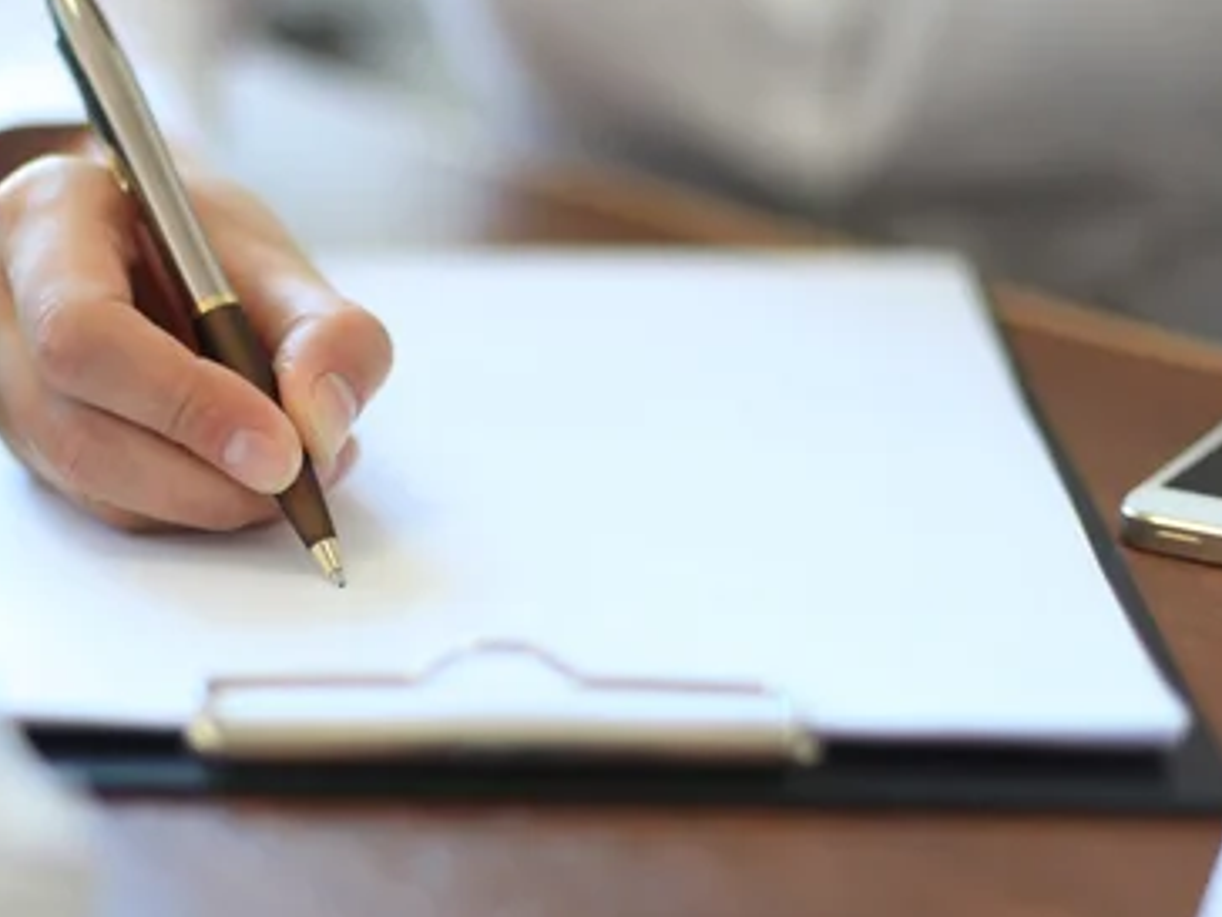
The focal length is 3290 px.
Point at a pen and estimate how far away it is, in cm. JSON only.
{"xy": [169, 216], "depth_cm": 64.7}
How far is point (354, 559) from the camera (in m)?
0.608
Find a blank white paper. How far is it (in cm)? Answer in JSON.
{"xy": [605, 512], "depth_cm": 62.6}
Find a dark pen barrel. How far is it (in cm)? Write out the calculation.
Pixel: (256, 367)
Opposite edges: (216, 307), (323, 539)
Size in the image = √((323 - 216)² + (539 - 307)²) = 255 px
Physical size ≈ 4.9 cm
Distance = focal length × physical size / size in the image = 3290 × 4.9 / 255 = 63.2 cm
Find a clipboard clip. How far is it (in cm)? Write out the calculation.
Pixel: (498, 713)
Opposite edges: (203, 713), (814, 733)
Size in the image = √((814 - 203)² + (733 - 713)²) = 611 px
Physical size ≈ 10.0 cm
Distance = focal length × physical size / size in the image = 3290 × 10.0 / 611 = 53.8 cm
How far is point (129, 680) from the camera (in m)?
0.556
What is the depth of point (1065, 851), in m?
0.524
